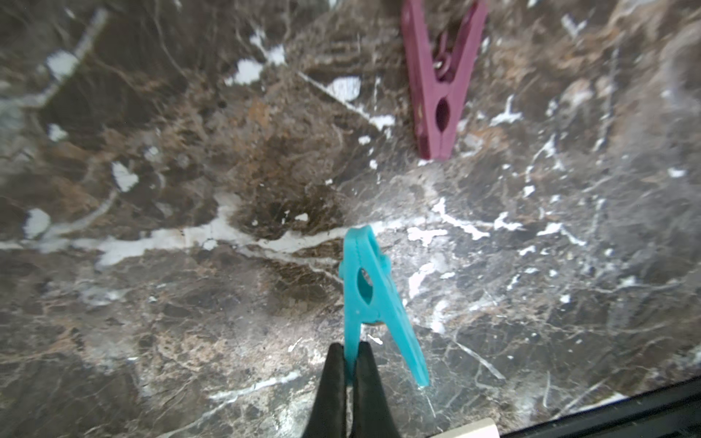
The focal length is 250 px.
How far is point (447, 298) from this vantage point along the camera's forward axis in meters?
0.130

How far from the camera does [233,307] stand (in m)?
0.116

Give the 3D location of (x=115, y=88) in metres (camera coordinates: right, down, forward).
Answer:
(-0.085, -0.045, 0.090)

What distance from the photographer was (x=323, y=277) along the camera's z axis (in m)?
0.118

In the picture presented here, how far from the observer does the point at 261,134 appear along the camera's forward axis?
100 mm

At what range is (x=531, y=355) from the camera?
0.483 ft

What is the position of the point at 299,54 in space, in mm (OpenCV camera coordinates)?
(-18, -60, 95)

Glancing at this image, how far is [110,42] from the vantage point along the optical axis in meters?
0.087

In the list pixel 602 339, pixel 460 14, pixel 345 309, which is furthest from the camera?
pixel 602 339

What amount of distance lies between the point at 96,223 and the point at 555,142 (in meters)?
0.206

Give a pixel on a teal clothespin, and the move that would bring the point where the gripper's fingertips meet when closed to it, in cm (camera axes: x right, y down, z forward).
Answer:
(365, 289), offset (0.6, -3.0, -1.8)

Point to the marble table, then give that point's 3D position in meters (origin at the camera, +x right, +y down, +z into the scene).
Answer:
[190, 190], at (-0.065, -0.011, 0.102)

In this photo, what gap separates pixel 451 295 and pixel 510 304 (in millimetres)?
36

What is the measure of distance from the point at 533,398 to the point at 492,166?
146mm

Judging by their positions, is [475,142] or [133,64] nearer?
[133,64]

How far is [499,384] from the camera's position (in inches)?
5.89

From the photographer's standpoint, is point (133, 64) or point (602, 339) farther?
point (602, 339)

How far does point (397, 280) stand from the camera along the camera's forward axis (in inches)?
4.86

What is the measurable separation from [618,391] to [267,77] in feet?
0.908
